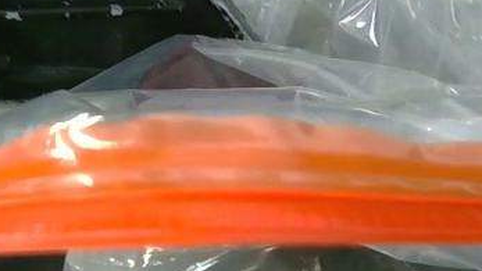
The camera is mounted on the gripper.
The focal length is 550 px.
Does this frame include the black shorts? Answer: no
At which pixel can you see an orange-red zip strip, and how far away, in cm? Answer: x=220, y=184, 8.7 cm
